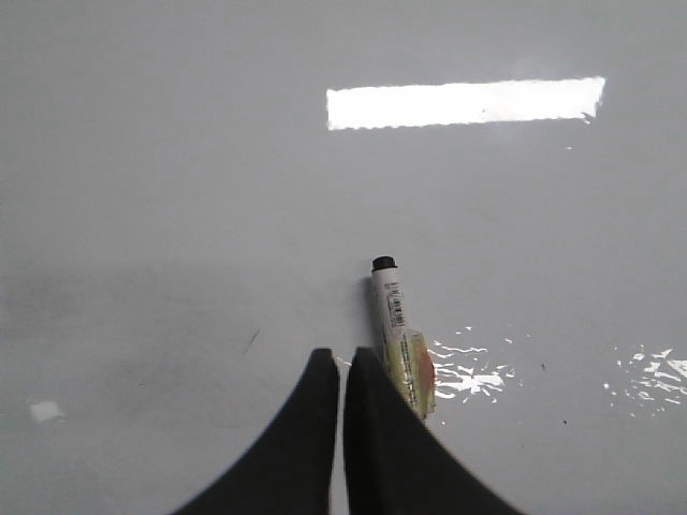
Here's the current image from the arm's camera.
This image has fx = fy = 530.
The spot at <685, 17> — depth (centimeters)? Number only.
38.2
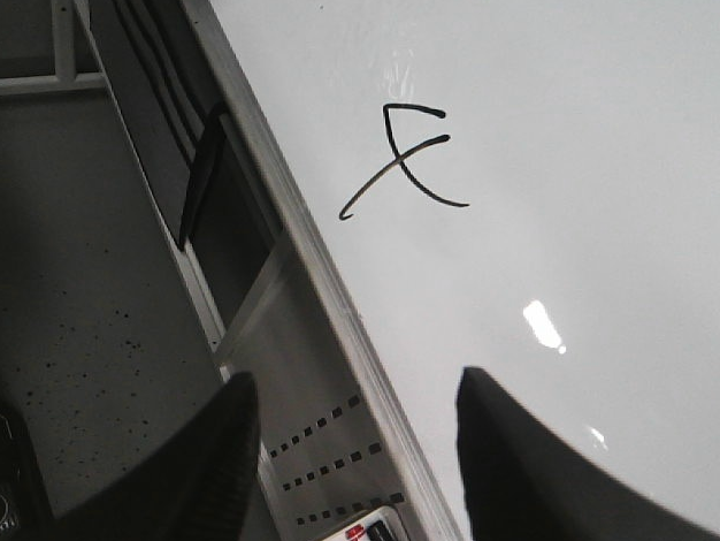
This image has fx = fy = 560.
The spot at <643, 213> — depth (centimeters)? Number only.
28.5
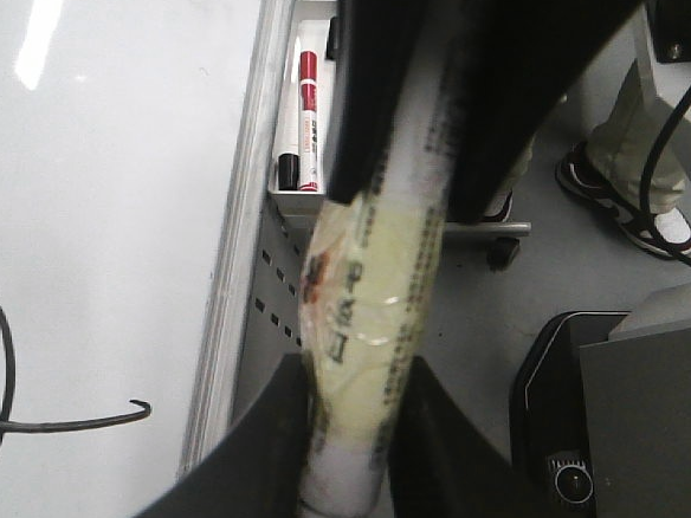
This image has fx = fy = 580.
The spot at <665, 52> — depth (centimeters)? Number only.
38.7
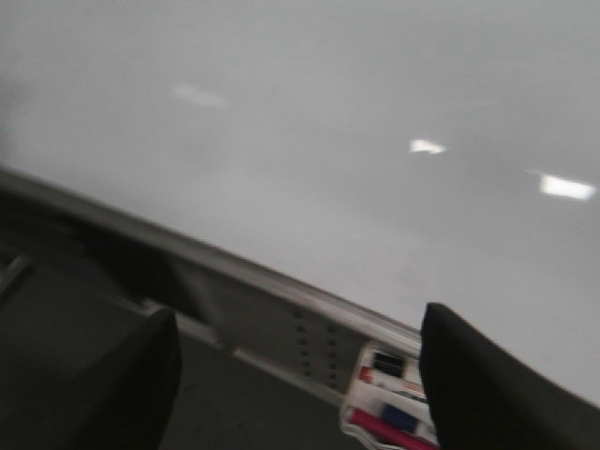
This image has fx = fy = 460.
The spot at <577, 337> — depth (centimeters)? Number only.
27.4
